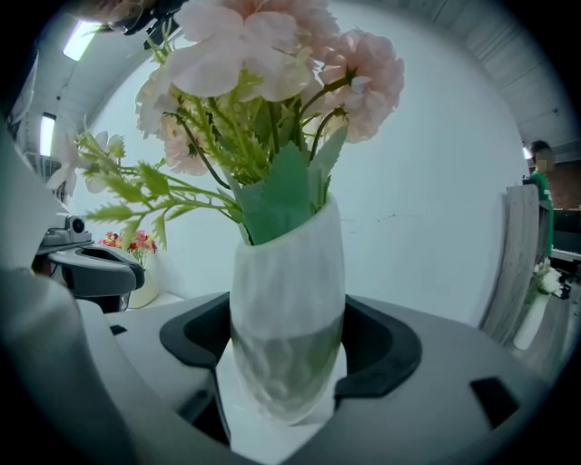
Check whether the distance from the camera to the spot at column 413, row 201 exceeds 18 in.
no
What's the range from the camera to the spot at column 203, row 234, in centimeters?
roughly 26.3 cm
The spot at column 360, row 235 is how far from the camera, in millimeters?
roughly 232 mm
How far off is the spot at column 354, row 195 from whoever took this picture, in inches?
roughly 9.0 in
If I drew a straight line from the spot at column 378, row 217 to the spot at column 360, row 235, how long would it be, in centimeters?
roughly 4.7 cm
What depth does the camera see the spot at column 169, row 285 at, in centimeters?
roughly 29.0 cm
